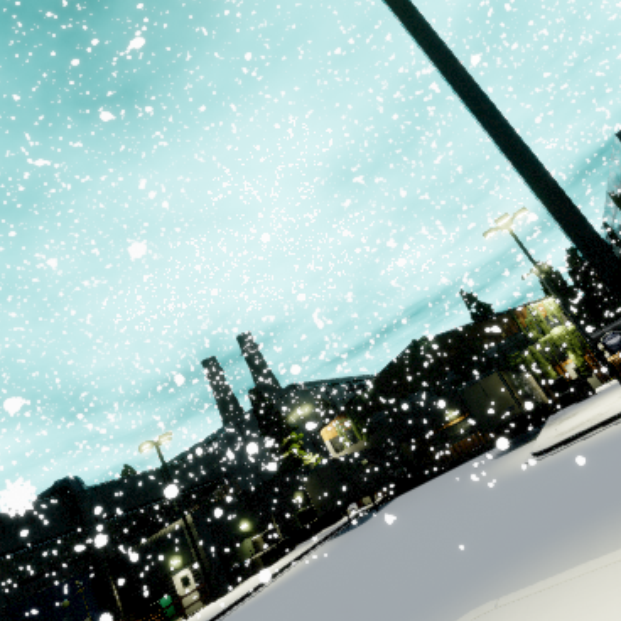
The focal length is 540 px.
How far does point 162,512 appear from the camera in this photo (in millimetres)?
42986

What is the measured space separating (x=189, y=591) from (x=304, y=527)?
1020cm

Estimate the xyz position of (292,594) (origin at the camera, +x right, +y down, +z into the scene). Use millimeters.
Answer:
(-743, 10944, 21643)

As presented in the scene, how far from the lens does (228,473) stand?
51.5 metres

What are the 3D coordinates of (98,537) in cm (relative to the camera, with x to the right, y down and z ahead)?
(-297, 314, 762)

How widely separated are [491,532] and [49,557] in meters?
29.8

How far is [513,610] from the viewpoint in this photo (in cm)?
799

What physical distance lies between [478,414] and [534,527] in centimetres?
1946

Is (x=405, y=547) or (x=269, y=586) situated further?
(x=269, y=586)

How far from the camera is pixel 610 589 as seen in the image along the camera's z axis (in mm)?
7045

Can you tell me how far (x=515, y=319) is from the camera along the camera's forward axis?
45.6m

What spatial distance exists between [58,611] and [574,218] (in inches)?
1482

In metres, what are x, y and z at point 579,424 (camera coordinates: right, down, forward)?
(11.67, 4.89, 24.43)

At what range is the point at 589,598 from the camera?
23.3 ft

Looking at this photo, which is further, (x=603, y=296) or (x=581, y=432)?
(x=603, y=296)

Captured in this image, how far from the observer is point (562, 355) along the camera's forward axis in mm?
44074

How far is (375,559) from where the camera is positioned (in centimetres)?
1975

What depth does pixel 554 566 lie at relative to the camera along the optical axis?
9.78 m

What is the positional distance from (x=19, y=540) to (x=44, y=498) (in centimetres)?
294

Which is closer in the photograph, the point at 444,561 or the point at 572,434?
the point at 444,561

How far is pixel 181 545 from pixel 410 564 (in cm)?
2229

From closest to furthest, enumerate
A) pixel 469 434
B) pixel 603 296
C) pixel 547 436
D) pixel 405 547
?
1. pixel 405 547
2. pixel 547 436
3. pixel 469 434
4. pixel 603 296

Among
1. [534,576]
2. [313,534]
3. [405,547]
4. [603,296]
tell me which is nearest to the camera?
[534,576]
